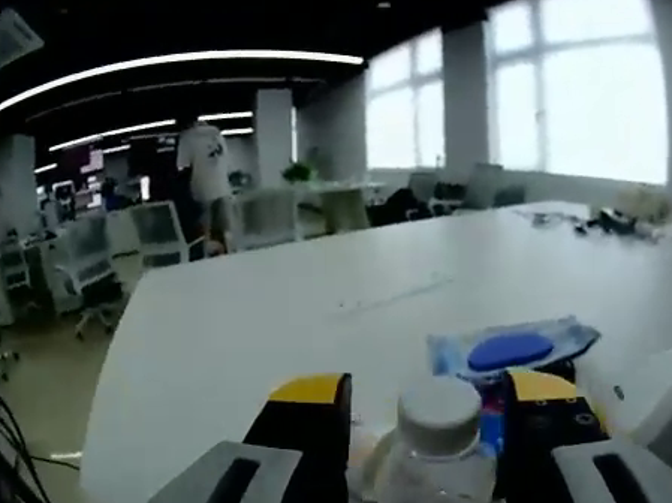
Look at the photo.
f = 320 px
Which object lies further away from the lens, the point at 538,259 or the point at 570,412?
The more distant is the point at 538,259.
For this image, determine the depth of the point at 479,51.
The depth is 2.516 metres.
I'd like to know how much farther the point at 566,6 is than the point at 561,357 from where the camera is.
Close to 1.257 metres.
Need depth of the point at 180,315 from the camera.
Its depth is about 0.610 metres.
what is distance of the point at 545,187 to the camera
I'd say 2.228 metres.
